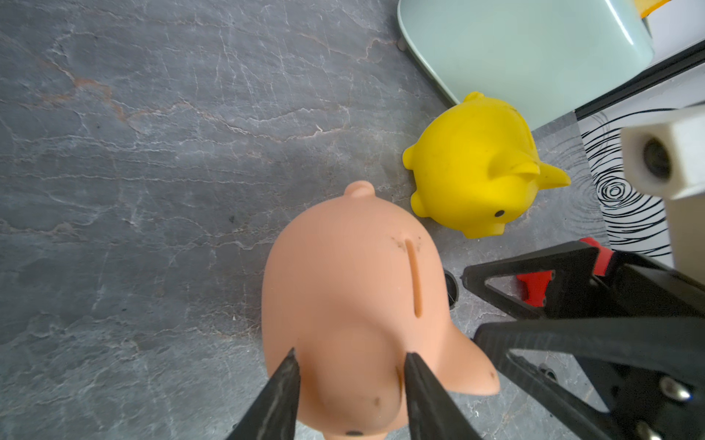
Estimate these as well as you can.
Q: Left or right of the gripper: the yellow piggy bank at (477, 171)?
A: Right for the yellow piggy bank at (477, 171).
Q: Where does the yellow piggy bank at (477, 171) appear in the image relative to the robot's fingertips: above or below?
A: The yellow piggy bank at (477, 171) appears above the robot's fingertips in the image.
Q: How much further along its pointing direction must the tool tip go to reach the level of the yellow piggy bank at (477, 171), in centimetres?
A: Close to 12.7 centimetres.
